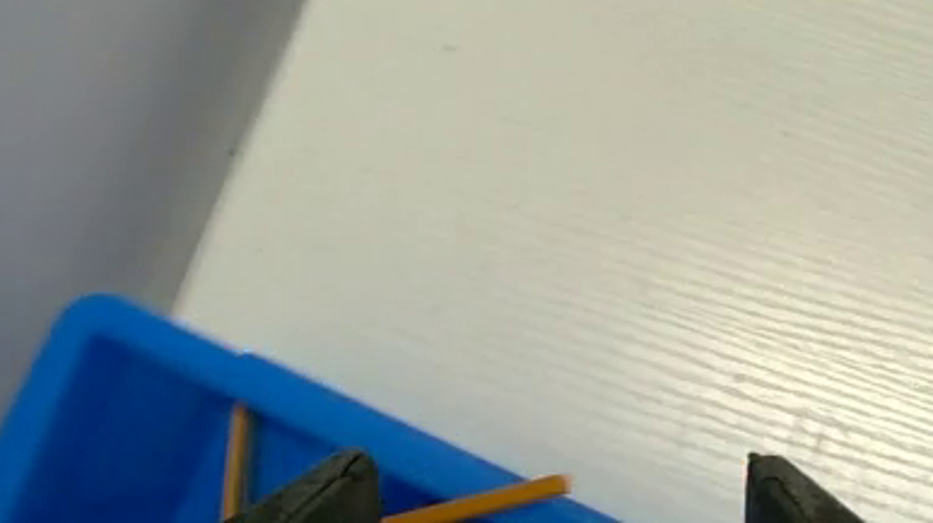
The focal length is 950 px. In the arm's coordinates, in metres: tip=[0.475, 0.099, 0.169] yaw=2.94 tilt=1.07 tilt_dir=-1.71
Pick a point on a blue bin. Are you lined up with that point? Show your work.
Blue bin: pixel (104, 468)
Where the gripper would land if it went straight down: (633, 511)
Gap right in the picture ≈ -0.146 m
Gap up in the picture ≈ 0.009 m
Picture right, in the arm's axes = (cos(yaw), sin(yaw)) = (cos(2.94), sin(2.94)) = (-0.980, 0.200)
Picture up, in the arm's axes = (-sin(yaw), cos(yaw)) = (-0.200, -0.980)
Move = gap right × picture right + gap up × picture up = -0.146 × (-0.980, 0.200) + 0.009 × (-0.200, -0.980) = (0.141, -0.038) m
Goal = tip + move = (0.475, 0.099) + (0.141, -0.038) = (0.616, 0.061) m
Length of the move = √(0.141² + (-0.038)²) = 0.146 m
Lined up (within 0.02 m)? 0.146 ≥ 0.02, so no
